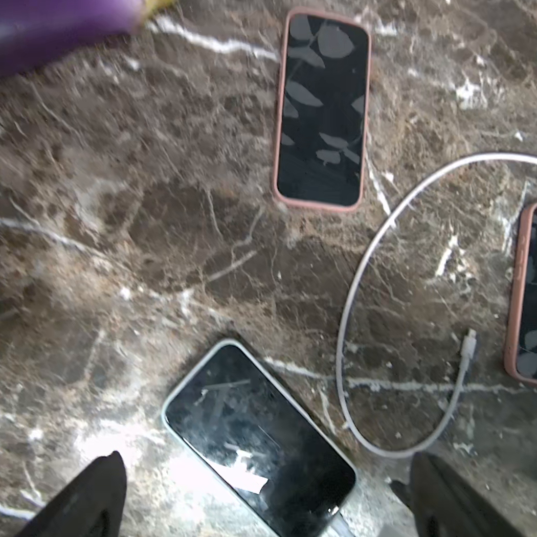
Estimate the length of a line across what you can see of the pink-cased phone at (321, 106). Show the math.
True span ≈ 16.0 cm
Edge pixels: (317, 209), (326, 12)
Span in the image = √((326 - 317)² + (209 - 12)²) = 197 px
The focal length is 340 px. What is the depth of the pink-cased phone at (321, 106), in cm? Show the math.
Distance from the camera = focal length · true span / span in the image = 340 · 16.0 / 197 = 27.6 cm
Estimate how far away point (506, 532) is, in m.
0.07
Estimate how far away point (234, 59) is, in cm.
27.6
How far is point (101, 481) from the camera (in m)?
0.08
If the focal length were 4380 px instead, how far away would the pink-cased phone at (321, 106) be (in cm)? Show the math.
Distance from the camera = focal length · true span / span in the image = 4380 · 16.0 / 197 = 355.7 cm
